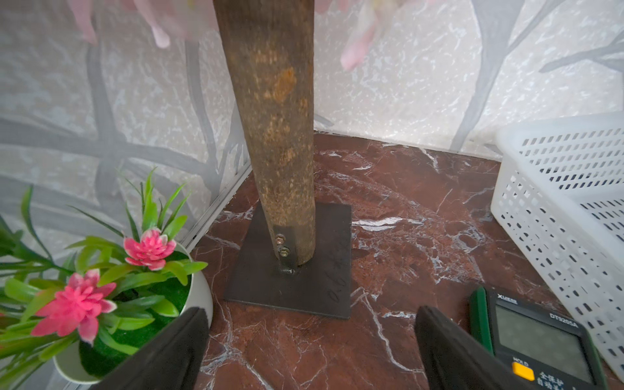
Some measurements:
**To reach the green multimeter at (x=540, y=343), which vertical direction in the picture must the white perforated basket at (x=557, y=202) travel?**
down

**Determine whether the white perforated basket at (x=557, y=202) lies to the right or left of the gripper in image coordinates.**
right

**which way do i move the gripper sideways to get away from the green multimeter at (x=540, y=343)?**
left

